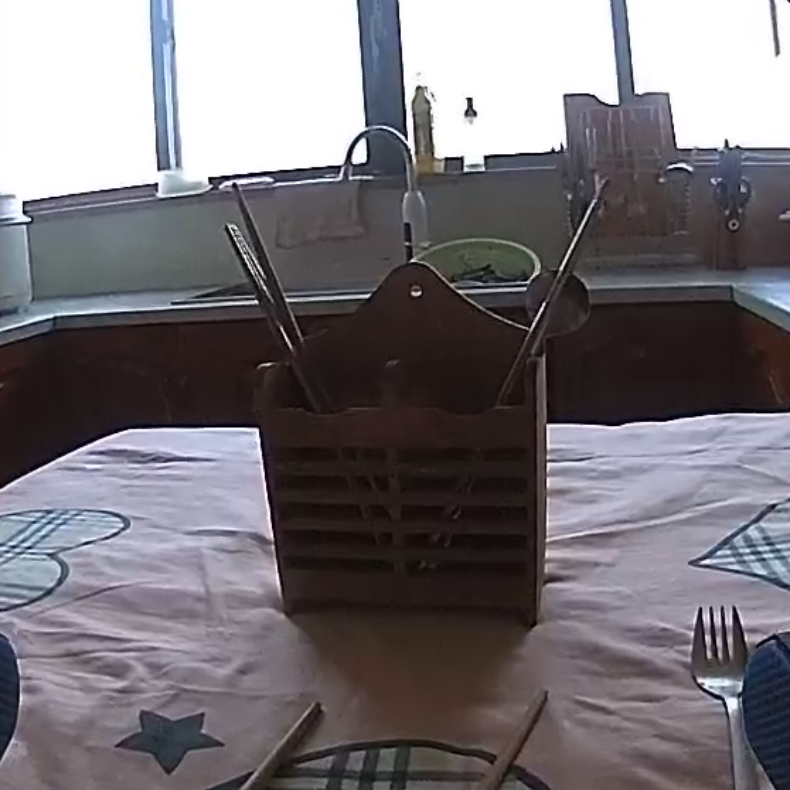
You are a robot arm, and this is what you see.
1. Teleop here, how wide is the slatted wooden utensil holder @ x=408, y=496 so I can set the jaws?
About 14.8 centimetres
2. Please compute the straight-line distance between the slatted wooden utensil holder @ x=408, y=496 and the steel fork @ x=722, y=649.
About 17.7 centimetres
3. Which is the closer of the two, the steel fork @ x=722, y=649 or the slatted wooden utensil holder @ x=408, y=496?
The steel fork
